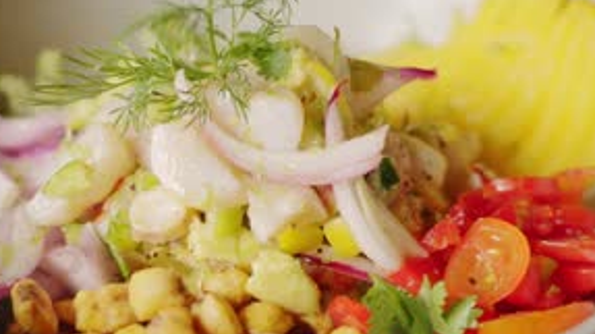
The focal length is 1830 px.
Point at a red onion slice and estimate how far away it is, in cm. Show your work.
Location: (301, 160)
Edge pixels: (206, 137), (378, 160)
Apparent span = √((378 − 206)² + (160 − 137)²) = 174 px
Actual span ≈ 3.7 cm
Distance = focal length × actual span ÷ apparent span = 1830 × 3.7 ÷ 174 = 38.9 cm
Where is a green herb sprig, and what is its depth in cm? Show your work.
Location: (417, 318)
Edge pixels: (363, 303), (475, 324)
Apparent span = √((475 − 363)² + (324 − 303)²) = 114 px
Actual span ≈ 2.4 cm
Distance = focal length × actual span ÷ apparent span = 1830 × 2.4 ÷ 114 = 38.5 cm
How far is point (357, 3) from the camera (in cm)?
51.1
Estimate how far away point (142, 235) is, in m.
0.403
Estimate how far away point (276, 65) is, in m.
0.398
